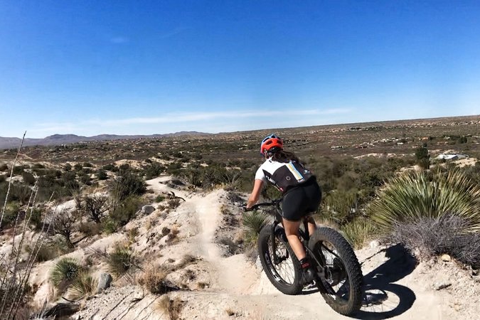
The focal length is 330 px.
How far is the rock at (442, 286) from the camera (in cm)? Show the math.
Edge pixels: (433, 288), (451, 283)
Actual span ≈ 24.5 cm
Apparent span = √((451 - 433)² + (288 - 283)²) = 19 px
Distance from the camera = focal length · actual span / apparent span = 330 · 24.5 / 19 = 425.5 cm
